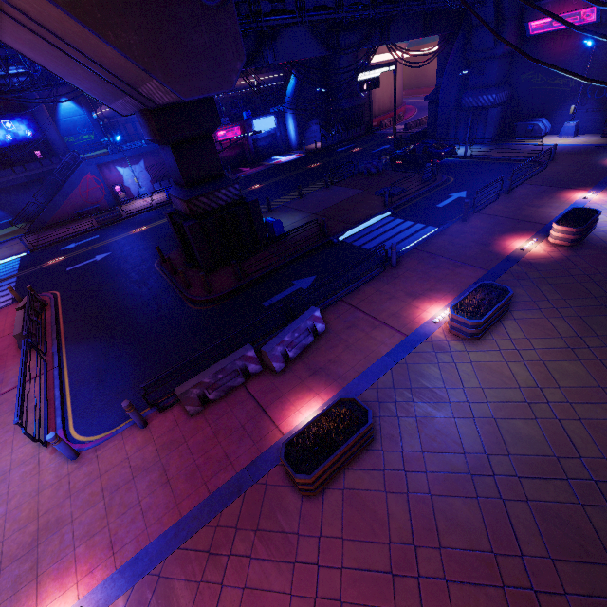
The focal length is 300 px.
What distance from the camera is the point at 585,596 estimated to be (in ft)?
15.6

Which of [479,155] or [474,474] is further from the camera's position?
[479,155]

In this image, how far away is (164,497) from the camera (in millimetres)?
7117

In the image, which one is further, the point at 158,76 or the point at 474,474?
the point at 158,76

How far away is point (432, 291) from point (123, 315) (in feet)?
45.3

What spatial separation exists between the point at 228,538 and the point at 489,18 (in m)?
33.9

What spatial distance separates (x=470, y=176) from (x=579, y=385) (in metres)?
18.3

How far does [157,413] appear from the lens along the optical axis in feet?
29.9

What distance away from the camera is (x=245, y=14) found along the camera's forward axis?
13438 mm

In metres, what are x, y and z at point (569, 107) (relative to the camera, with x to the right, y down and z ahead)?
(21.09, -15.53, 24.06)

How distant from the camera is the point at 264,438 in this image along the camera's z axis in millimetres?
7875

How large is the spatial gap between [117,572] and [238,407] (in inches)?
160

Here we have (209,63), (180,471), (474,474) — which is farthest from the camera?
(209,63)

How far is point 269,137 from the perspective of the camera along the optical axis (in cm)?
4103

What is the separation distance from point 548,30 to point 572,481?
32214 mm

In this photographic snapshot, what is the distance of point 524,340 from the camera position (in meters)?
8.91

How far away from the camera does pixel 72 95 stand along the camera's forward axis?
136ft

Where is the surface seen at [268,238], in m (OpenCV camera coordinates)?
(-2.06, -3.87, 18.06)

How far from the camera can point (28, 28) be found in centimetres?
961

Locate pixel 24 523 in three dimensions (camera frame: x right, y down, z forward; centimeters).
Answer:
(-663, 521, 721)

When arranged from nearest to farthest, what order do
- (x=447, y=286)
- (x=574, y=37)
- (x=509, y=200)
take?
(x=447, y=286)
(x=509, y=200)
(x=574, y=37)

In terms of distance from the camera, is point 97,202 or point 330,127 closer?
point 97,202

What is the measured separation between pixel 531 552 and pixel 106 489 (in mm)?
9113
